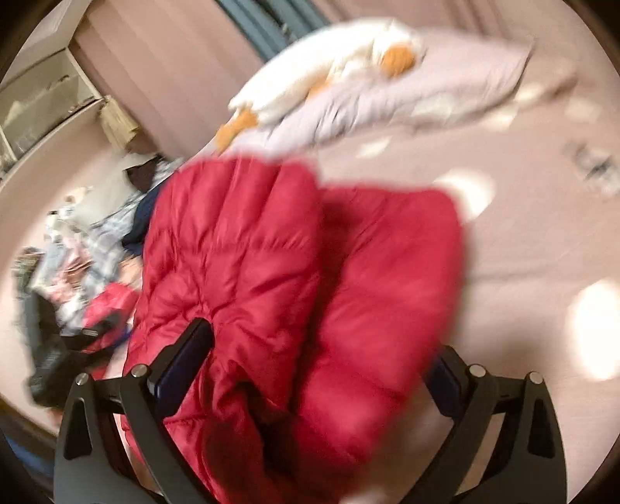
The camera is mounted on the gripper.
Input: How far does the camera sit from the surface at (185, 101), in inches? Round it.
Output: Somewhere near 43 in.
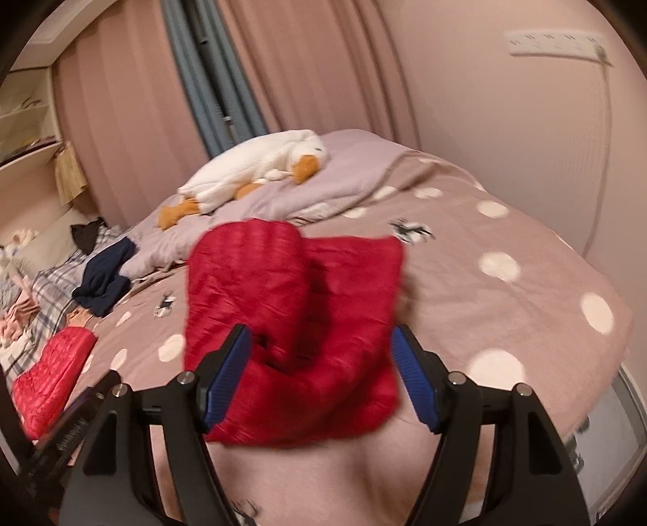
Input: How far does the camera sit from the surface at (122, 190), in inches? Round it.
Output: Somewhere near 48 in.
